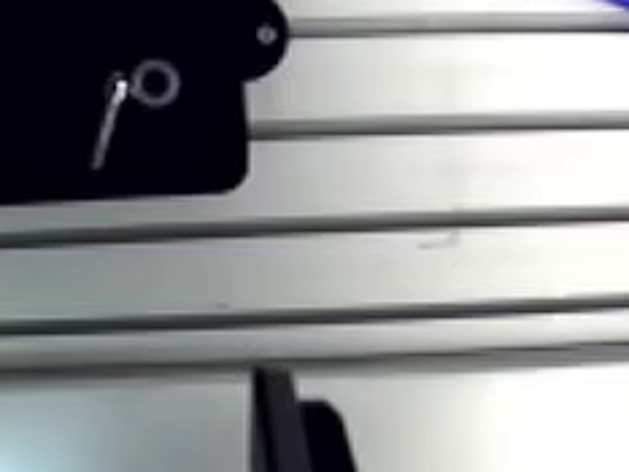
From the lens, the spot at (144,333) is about 54.2 cm away.
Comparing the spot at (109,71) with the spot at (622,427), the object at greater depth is the spot at (622,427).
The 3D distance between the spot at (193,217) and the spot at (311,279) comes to 6.9 cm.
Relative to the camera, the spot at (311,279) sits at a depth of 53.6 cm.
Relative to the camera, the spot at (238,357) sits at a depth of 54.8 cm.
